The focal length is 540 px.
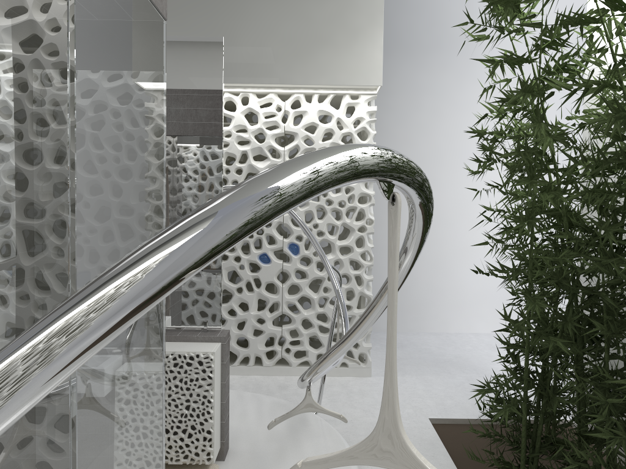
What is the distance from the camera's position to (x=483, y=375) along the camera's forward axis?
20.1 feet

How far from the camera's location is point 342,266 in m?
5.98

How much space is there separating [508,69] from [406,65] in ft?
5.03

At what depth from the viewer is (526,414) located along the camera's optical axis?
3319mm

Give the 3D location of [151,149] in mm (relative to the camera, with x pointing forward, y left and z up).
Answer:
(1865, 556, 291)

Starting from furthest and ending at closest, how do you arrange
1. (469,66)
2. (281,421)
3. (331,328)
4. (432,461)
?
(469,66)
(331,328)
(432,461)
(281,421)

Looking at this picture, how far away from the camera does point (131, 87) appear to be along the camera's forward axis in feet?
5.42

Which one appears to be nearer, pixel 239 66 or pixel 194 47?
pixel 194 47

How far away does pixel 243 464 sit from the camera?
3602mm

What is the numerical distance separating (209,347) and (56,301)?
2269mm

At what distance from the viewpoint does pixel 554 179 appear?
8.20 meters

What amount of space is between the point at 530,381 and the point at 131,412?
243 cm

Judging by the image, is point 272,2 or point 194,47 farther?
point 272,2

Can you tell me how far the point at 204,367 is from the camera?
132 inches

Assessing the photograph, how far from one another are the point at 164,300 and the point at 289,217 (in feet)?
12.8

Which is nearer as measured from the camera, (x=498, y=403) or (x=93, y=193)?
(x=93, y=193)

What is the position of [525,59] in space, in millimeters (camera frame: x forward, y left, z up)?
(3080, -1207, 995)

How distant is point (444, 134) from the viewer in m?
8.16

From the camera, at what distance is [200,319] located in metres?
3.72

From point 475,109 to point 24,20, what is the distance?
7.69 metres

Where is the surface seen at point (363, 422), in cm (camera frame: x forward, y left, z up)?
(472, -44, -164)

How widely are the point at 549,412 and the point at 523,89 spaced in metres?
2.00

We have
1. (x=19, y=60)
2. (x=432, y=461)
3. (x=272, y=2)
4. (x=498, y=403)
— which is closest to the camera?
(x=19, y=60)
